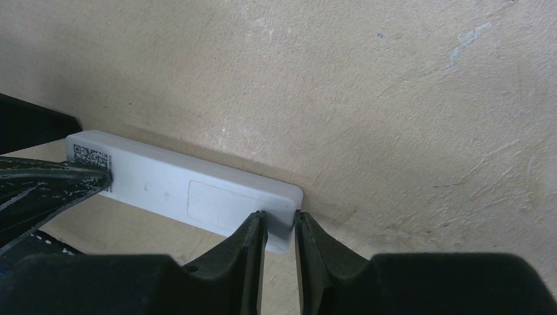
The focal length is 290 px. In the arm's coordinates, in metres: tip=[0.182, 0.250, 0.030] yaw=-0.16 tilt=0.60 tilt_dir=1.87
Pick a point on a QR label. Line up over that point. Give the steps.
QR label: at (87, 157)
Going straight down, the gripper lands at: (280, 211)
Offset right in the image ~ -0.121 m
Offset up in the image ~ 0.021 m
Image right, in the arm's axes = (cos(yaw), sin(yaw)) = (cos(-0.16), sin(-0.16)) = (0.987, -0.159)
Image up, in the arm's axes = (-sin(yaw), cos(yaw)) = (0.159, 0.987)
Move = offset right * image right + offset up * image up = -0.121 * (0.987, -0.159) + 0.021 * (0.159, 0.987) = (-0.116, 0.040) m
Goal = tip + move = (0.182, 0.250) + (-0.116, 0.040) = (0.066, 0.290) m
Length of the move = sqrt((-0.116)**2 + 0.040**2) = 0.123 m
Lined up before the move (within 0.02 m)? 0.123 >= 0.02, so no
